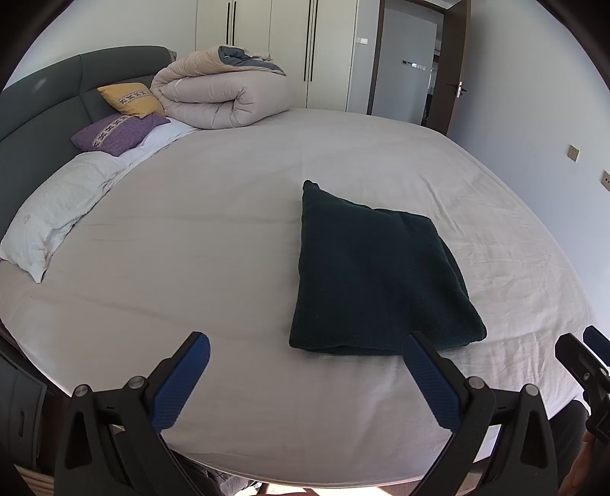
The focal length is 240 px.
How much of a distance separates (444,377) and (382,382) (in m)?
0.165

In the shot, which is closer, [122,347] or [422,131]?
[122,347]

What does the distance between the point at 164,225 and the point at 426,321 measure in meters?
0.456

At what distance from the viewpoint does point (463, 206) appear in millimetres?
479

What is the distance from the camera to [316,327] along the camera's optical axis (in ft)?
0.783

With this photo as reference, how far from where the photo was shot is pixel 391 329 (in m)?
0.236

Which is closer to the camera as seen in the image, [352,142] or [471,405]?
[471,405]

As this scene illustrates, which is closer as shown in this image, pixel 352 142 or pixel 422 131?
pixel 352 142

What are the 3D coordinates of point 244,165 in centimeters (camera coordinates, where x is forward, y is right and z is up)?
(57.6, -16.2, 26.5)

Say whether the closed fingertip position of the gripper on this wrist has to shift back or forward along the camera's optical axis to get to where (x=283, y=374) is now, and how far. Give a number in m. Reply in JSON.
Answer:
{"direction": "forward", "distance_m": 0.085}

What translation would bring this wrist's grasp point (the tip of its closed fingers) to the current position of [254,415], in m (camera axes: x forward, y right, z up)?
(0.053, -0.047, -0.108)

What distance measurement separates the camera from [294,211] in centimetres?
41.4

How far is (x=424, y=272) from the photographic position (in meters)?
0.296

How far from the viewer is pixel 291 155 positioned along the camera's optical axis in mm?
620

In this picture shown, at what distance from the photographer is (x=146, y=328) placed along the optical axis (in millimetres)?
235

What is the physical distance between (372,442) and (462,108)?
2.736 metres

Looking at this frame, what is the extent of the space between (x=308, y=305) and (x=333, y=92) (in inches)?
92.99

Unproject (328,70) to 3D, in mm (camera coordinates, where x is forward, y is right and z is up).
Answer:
(1683, 221, 1856)

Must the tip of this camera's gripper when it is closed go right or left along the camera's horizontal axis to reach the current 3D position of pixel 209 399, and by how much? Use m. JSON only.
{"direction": "left", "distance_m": 0.094}

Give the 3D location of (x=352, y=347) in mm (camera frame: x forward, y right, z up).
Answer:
(234, 50, -89)

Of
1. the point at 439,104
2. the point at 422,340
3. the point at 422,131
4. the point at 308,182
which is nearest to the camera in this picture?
the point at 422,340

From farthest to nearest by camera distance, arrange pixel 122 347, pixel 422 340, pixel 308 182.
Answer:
pixel 308 182 → pixel 122 347 → pixel 422 340

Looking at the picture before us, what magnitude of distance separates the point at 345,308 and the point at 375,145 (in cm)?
72.2

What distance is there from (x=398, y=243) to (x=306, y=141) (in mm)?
568

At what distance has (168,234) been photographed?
14.37 inches

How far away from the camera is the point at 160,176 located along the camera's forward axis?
551mm

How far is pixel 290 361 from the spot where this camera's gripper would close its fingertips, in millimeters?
117
